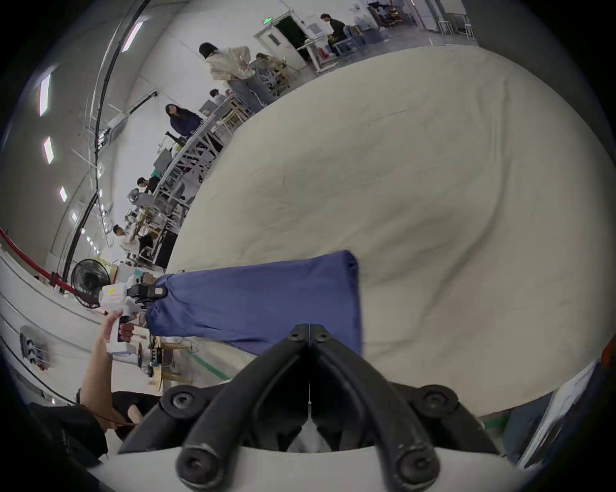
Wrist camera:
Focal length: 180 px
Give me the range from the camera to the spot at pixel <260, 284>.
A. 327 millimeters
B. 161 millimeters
A

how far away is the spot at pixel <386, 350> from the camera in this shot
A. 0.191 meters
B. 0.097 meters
A

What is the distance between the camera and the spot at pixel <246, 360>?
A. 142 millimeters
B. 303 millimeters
B

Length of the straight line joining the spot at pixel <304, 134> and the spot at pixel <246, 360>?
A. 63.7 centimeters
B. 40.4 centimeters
A

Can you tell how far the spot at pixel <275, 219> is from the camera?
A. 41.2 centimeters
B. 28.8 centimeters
A

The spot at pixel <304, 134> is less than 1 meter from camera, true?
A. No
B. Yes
B

